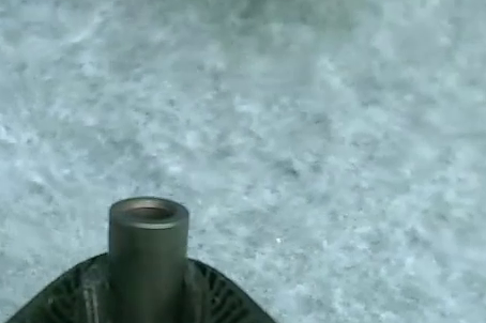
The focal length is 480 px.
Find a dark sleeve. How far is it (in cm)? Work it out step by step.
Location: (147, 244)
Edges: (108, 278), (183, 279)
Span in pixels = sqrt((183 - 108)^2 + (279 - 278)^2) = 75 px
True span ≈ 1.7 cm
Distance = focal length * true span / span in pixels = 480 * 1.7 / 75 = 10.9 cm
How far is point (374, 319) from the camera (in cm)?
15.6
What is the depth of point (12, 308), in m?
0.16
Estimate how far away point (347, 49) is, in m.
0.14
